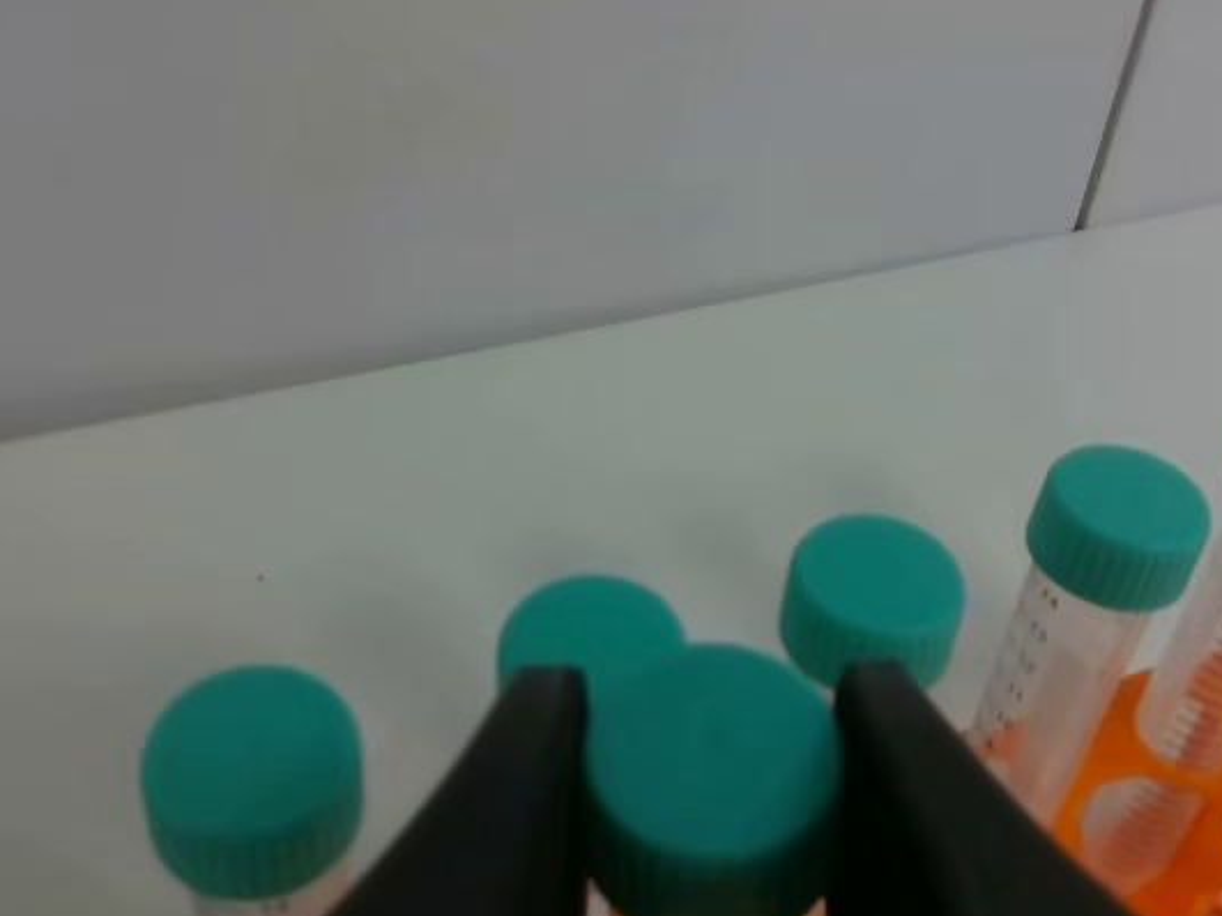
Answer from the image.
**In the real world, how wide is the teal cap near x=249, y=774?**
2.1 cm

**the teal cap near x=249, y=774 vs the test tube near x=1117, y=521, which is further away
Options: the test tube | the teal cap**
the test tube

